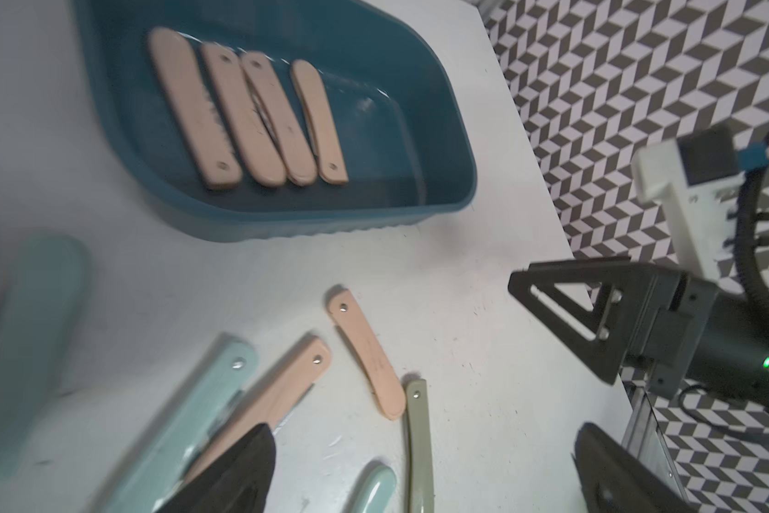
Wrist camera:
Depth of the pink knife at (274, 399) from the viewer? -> I'd say 187 millimetres.
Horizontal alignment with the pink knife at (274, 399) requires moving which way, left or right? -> Left, as far as I can tell.
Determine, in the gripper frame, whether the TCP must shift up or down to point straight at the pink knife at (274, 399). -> It's down in the gripper's frame.
